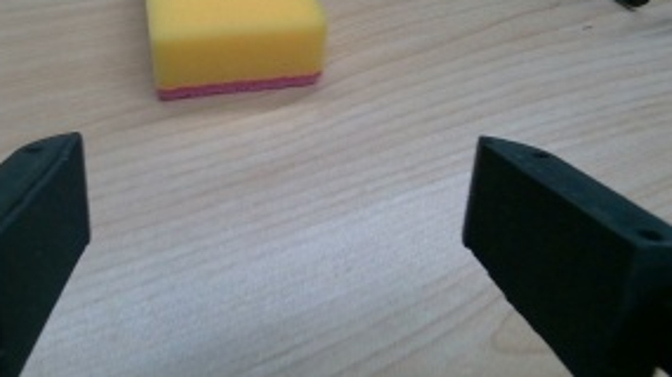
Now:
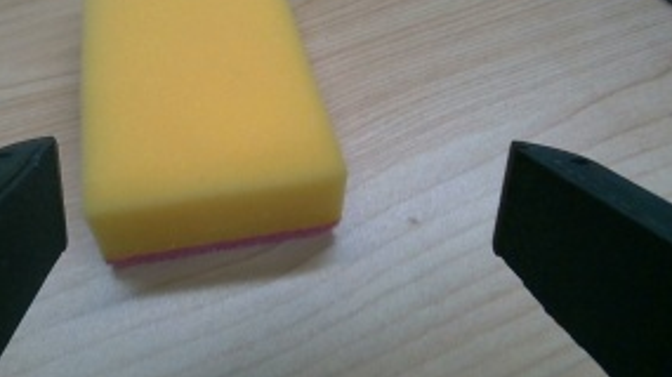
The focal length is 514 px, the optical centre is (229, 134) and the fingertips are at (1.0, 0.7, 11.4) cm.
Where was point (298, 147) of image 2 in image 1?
[293, 9]
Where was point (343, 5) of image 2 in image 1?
out of view
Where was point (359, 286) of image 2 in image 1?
[336, 112]
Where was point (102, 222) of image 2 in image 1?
[159, 50]
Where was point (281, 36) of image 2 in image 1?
out of view
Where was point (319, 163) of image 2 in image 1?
[308, 18]
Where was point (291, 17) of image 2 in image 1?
out of view
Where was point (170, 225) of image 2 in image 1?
[206, 58]
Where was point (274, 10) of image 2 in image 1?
out of view
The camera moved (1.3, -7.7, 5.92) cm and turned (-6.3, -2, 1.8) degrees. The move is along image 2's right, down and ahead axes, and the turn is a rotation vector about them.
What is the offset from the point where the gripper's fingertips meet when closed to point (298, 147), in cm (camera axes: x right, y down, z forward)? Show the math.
In image 1: (293, 9)
Lens distortion: small
Corrected for the turn = (293, 9) rotated by (6.3, 2, -1.8) degrees = (309, -56)
Shift in y = -56 - 147 = -203 px
Pixels from centre = -56 - 134 = -190 px
Depth = (focal length * move down - pixels from centre * move ahead) / shift = (514 * (-7.7) - (-190) * 5.92) / (-203) = (-3957.8 - (-1124.8)) / (-203) = -2833 / (-203) = 14.0 cm
Right of the camera = (x - centre x) * depth / focal length = (298 - 229) * 14.0 / 514 = 1.9 cm
Down from the camera = (y - centre y) * depth / focal length = (147 - 134) * 14.0 / 514 = 0.4 cm
Offset = (right, down, depth) - fingertips = (1.9, 0.4, 14.0) - (1.0, 0.7, 11.4) = (0.9, -0.3, 2.6) cm
Would closing now pinch that exact spot? no
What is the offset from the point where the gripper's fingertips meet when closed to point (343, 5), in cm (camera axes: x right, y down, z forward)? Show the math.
In image 1: out of view, so can't triangulate
Estimated depth: about 22.0 cm
Right of the camera = (x - centre x) * depth / focal length = (343 - 229) * 22.0 / 514 = 4.9 cm
Down from the camera = (y - centre y) * depth / focal length = (5 - 134) * 22.0 / 514 = -5.5 cm
Offset = (right, down, depth) - fingertips = (4.9, -5.5, 22.0) - (1.0, 0.7, 11.4) = (3.9, -6.2, 10.6) cm
Would closing now pinch that exact spot? no
